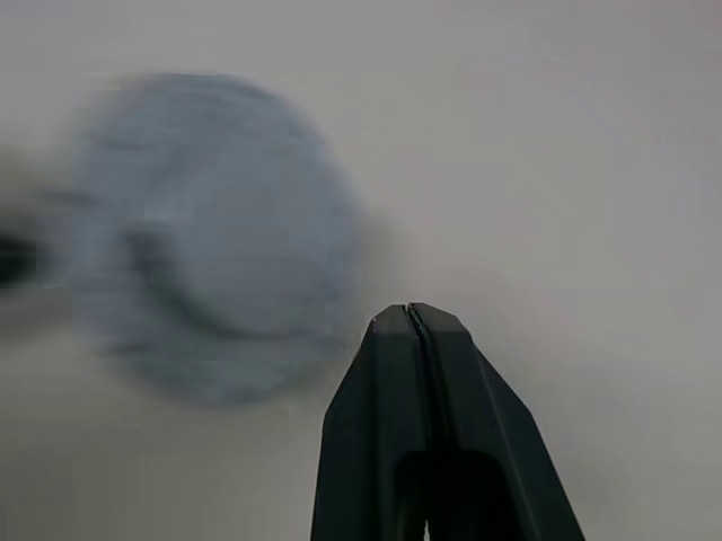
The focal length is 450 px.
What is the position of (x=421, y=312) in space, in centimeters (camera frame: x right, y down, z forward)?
(1.3, 0.8, 8.4)

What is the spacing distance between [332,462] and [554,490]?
0.028 metres

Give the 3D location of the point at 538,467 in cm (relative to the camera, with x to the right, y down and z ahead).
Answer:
(2.4, 2.6, 5.8)

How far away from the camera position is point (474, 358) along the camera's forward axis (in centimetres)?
7.0

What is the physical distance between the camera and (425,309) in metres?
0.086

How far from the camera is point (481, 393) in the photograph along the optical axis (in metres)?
0.064

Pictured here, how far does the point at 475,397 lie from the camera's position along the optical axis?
0.063m

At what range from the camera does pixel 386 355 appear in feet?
0.229

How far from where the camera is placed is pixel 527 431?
6.2 centimetres

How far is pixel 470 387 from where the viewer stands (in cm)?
6.5

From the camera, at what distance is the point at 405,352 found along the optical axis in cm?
7.1

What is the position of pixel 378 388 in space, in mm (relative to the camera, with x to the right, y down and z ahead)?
(3, 17, 64)

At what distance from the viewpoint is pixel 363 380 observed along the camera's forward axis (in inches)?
2.69
